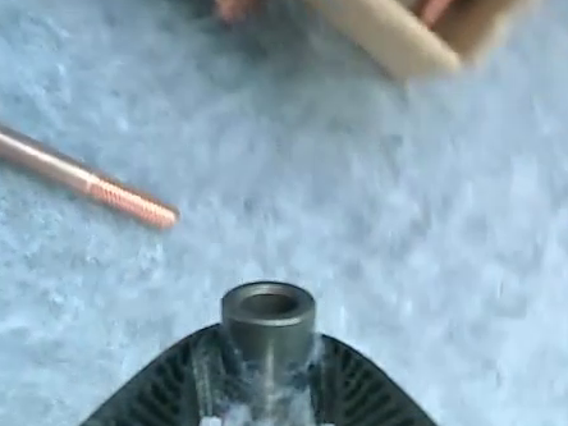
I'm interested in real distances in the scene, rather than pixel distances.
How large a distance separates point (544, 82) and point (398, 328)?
0.315ft

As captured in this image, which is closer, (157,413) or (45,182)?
(157,413)

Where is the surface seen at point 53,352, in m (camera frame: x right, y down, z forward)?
(-0.080, 0.048, 0.201)

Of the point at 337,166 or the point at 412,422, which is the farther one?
the point at 337,166

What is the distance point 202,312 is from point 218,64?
0.08 meters

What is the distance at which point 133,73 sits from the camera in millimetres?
186

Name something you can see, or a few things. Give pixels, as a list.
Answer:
- gripped sleeve [268,311]

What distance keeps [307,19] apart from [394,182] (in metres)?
0.06

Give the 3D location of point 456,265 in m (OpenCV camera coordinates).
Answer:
(0.060, 0.018, 0.200)

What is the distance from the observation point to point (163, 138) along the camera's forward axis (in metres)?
0.19

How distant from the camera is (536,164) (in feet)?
0.64

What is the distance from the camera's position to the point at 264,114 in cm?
19.0

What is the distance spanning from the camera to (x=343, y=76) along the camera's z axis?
188 millimetres

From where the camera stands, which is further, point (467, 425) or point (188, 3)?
point (467, 425)

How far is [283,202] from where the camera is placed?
0.20 meters

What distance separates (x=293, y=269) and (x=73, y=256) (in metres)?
0.07

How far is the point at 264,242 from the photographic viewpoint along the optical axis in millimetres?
197

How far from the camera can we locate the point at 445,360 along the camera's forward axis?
20.6 cm
